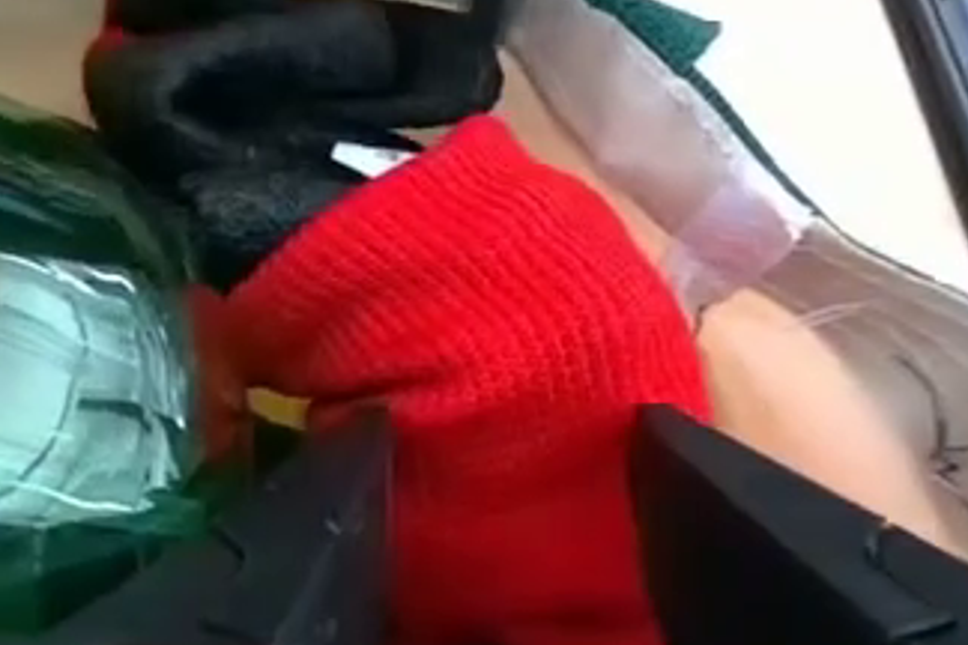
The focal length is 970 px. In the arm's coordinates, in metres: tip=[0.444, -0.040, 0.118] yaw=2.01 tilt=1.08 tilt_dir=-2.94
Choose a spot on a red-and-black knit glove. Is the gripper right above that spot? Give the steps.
Red-and-black knit glove: pixel (485, 374)
Where the gripper would land: (509, 445)
Error right in the image ≈ -0.006 m
Error up in the image ≈ 0.003 m
Image right, in the arm's axes = (cos(yaw), sin(yaw)) = (cos(2.01), sin(2.01)) = (-0.425, 0.905)
Image up, in the arm's axes = (-sin(yaw), cos(yaw)) = (-0.905, -0.425)
Move = error right * image right + error up * image up = -0.006 * (-0.425, 0.905) + 0.003 * (-0.905, -0.425) = (0.000, -0.007) m
Goal = tip + move = (0.444, -0.040) + (0.000, -0.007) = (0.444, -0.047) m
Distance to move = sqrt(0.000^2 + (-0.007)^2) = 0.007 m
Lined up (within 0.02 m)? 0.007 < 0.02, so yes
